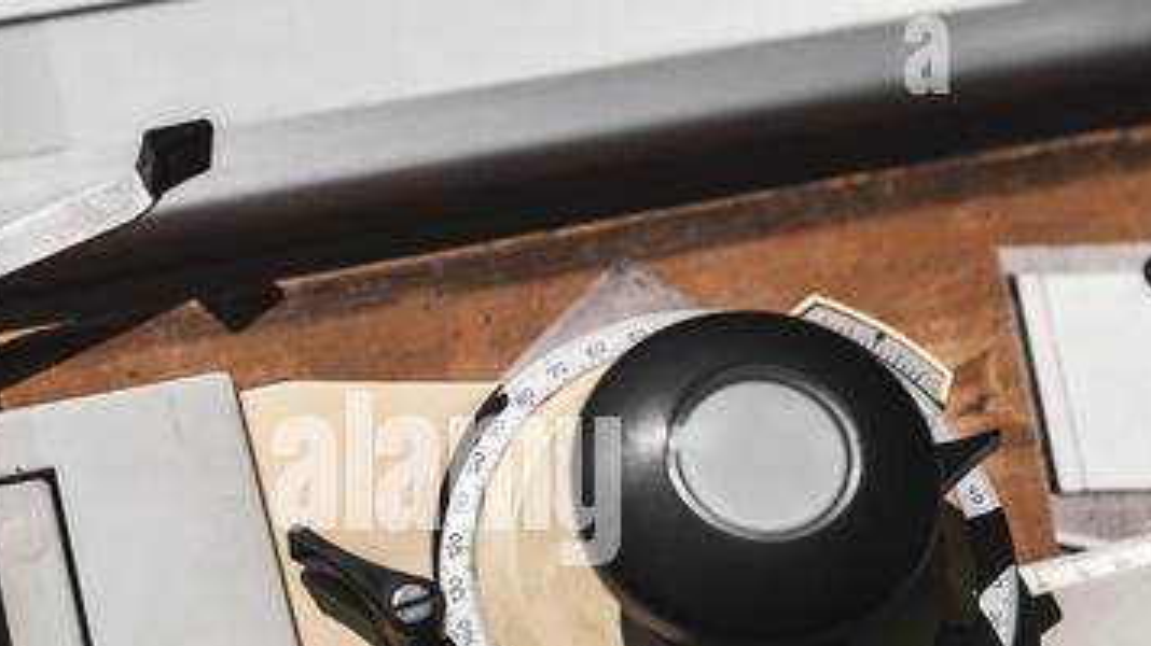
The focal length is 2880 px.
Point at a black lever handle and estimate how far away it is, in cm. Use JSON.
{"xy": [376, 592], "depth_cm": 46.5}
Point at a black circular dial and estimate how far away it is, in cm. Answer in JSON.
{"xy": [761, 482], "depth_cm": 43.5}
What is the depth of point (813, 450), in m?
0.436
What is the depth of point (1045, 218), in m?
0.534
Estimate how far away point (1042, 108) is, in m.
0.539
